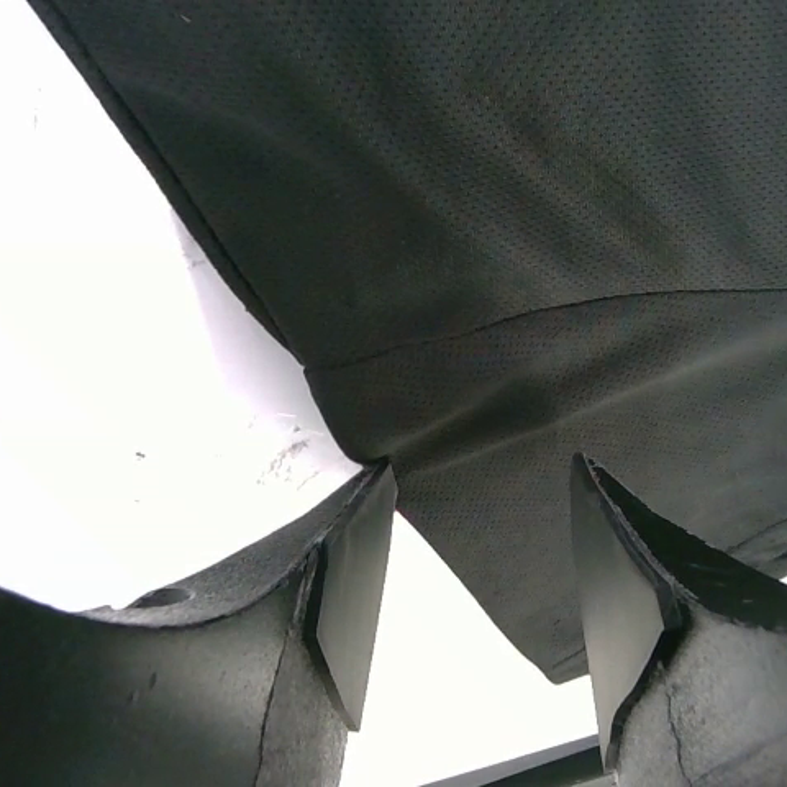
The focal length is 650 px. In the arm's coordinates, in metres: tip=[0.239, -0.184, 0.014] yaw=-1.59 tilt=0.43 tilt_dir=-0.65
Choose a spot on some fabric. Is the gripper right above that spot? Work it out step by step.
Fabric: pixel (673, 238)
Spot straight below the gripper: (467, 457)
Offset right in the image ≈ 0.046 m
Offset up in the image ≈ 0.051 m
Image right, in the arm's axes = (cos(yaw), sin(yaw)) = (cos(-1.59), sin(-1.59)) = (-0.019, -1.000)
Image up, in the arm's axes = (-sin(yaw), cos(yaw)) = (1.000, -0.019)
Move = offset right × image right + offset up × image up = 0.046 × (-0.019, -1.000) + 0.051 × (1.000, -0.019) = (0.050, -0.047) m
Target = tip + move = (0.239, -0.184) + (0.050, -0.047) = (0.289, -0.231) m
Length of the move = √(0.050² + (-0.047)²) = 0.069 m
Lined up (within 0.02 m)? 0.069 ≥ 0.02, so no
